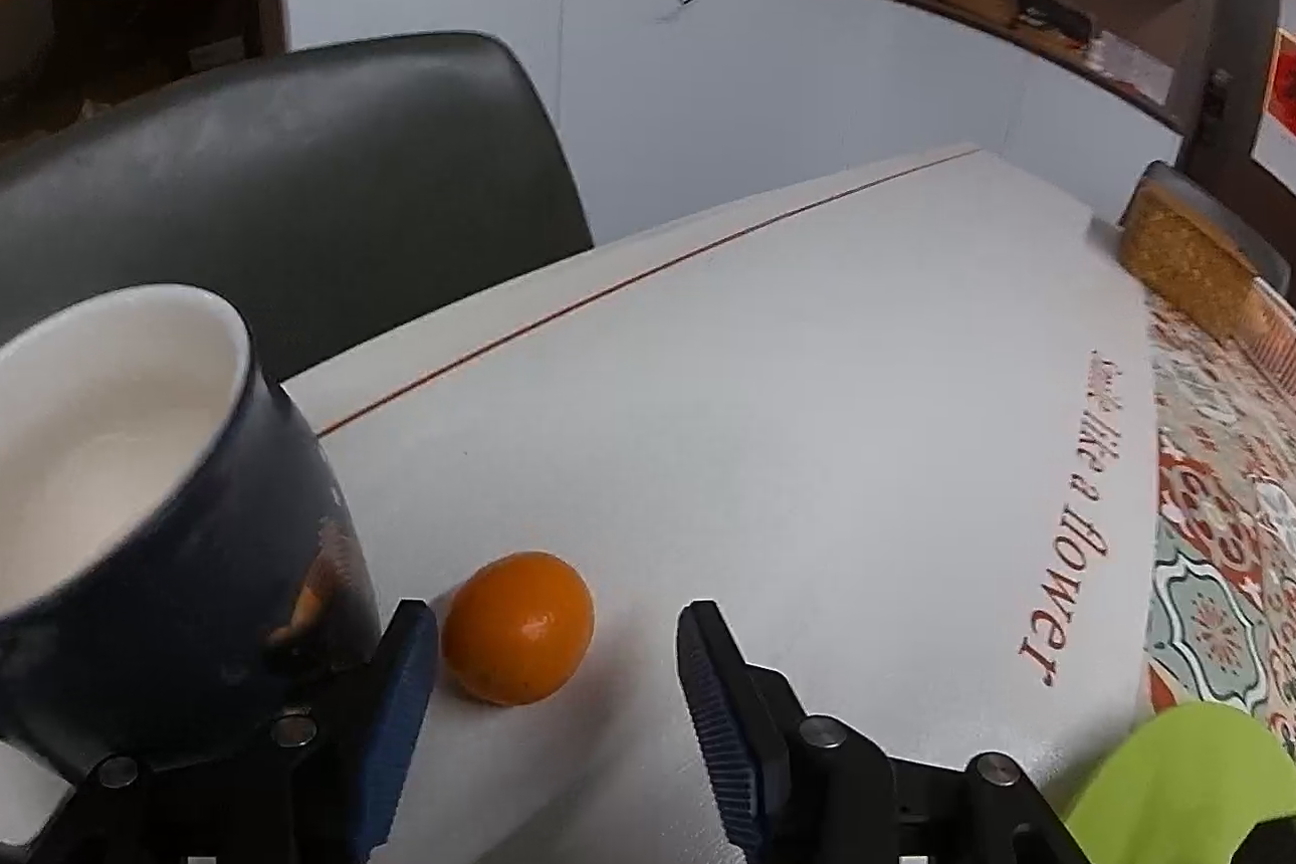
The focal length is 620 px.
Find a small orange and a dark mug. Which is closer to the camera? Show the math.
Small orange: pixel (515, 635), depth ≈ 11.9 cm
Dark mug: pixel (120, 545), depth ≈ 5.8 cm
Depths: 5.8 < 11.9
Closer: dark mug
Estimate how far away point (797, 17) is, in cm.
97.7
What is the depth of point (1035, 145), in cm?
107.8
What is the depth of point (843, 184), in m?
0.412
